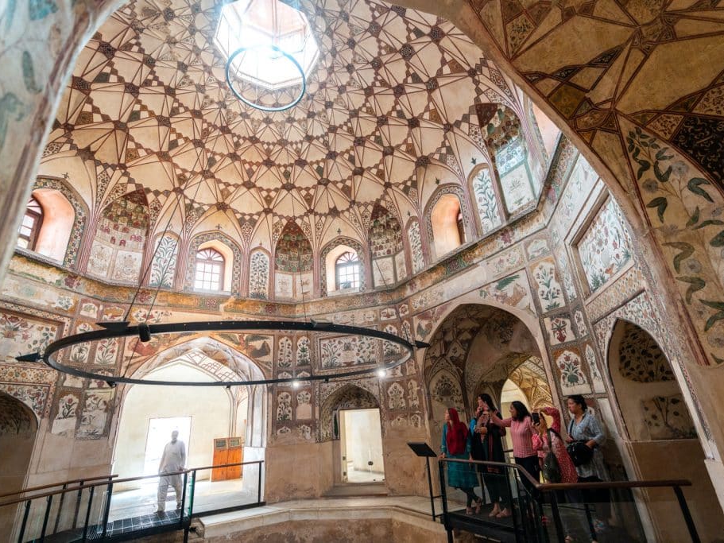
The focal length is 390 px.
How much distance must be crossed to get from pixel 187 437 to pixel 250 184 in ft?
37.1

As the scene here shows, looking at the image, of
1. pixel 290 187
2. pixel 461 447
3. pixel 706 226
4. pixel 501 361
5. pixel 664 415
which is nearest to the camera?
pixel 706 226

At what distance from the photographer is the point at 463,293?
8.89 m

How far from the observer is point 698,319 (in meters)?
3.52

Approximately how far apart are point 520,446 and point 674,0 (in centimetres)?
508

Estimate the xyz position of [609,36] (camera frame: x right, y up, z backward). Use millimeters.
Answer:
(2272, 2160, -3516)

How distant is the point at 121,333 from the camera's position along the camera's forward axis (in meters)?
3.73

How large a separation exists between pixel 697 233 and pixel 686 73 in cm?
150

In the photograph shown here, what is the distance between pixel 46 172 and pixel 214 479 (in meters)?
11.6

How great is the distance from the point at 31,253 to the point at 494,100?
10.4 m

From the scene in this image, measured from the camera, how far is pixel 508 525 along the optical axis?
5.04 m

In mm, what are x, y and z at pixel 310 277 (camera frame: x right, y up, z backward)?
(-1592, -196, -12187)

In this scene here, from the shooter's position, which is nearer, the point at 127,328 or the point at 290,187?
the point at 127,328

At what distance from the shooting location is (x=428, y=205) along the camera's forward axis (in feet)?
34.3

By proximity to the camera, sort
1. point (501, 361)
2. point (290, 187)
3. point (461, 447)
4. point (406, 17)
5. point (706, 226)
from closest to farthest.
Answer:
point (706, 226) < point (461, 447) < point (406, 17) < point (501, 361) < point (290, 187)

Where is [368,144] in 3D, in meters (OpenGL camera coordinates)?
(0.19, 3.52, -10.80)

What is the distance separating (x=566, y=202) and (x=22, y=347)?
35.1 feet

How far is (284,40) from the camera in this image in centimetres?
1091

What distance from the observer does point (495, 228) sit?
815 cm

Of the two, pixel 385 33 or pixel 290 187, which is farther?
pixel 290 187

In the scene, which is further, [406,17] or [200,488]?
[200,488]

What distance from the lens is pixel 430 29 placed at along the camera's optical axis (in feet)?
27.5

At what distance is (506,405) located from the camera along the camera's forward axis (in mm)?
15873
